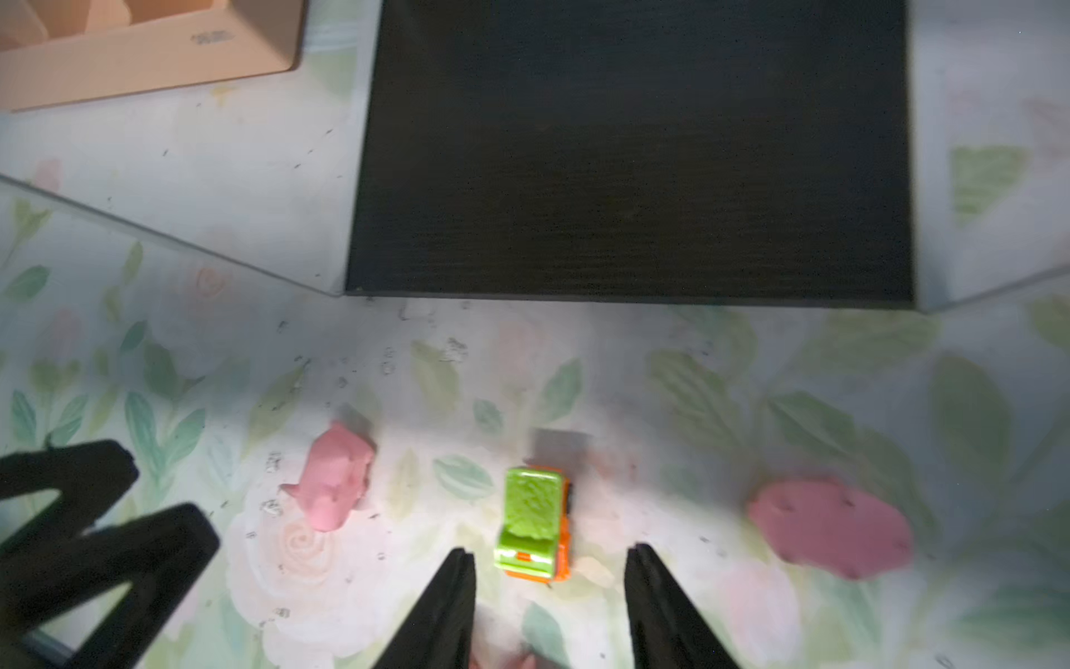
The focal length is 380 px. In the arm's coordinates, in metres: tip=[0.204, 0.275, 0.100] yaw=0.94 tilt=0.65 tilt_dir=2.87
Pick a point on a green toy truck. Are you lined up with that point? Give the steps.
Green toy truck: pixel (533, 542)
Going straight down, the gripper lands at: (590, 486)
Gap right in the picture: about -0.021 m
Gap up in the picture: about -0.018 m
Picture right, in the arm's axes = (cos(yaw), sin(yaw)) = (cos(0.94), sin(0.94)) = (0.590, 0.808)
Picture up, in the arm's axes = (-sin(yaw), cos(yaw)) = (-0.808, 0.590)
Move = gap right * picture right + gap up * picture up = -0.021 * (0.590, 0.808) + (-0.018) * (-0.808, 0.590) = (0.002, -0.028) m
Target = tip + move = (0.204, 0.275) + (0.002, -0.028) = (0.206, 0.247) m
Distance to move = sqrt(0.002^2 + (-0.028)^2) = 0.028 m
Lined up (within 0.02 m)? 0.028 >= 0.02, so no
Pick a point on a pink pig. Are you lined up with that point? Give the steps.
Pink pig: pixel (332, 486)
Going straight down, the gripper lands at: (590, 486)
Gap right in the picture: about -0.124 m
Gap up in the picture: about -0.003 m
Picture right, in the arm's axes = (cos(yaw), sin(yaw)) = (cos(0.94), sin(0.94)) = (0.590, 0.808)
Picture up, in the arm's axes = (-sin(yaw), cos(yaw)) = (-0.808, 0.590)
Move = gap right * picture right + gap up * picture up = -0.124 * (0.590, 0.808) + (-0.003) * (-0.808, 0.590) = (-0.071, -0.102) m
Target = tip + move = (0.204, 0.275) + (-0.071, -0.102) = (0.133, 0.173) m
Distance to move = sqrt((-0.071)^2 + (-0.102)^2) = 0.124 m
Lined up (within 0.02 m)? 0.124 >= 0.02, so no
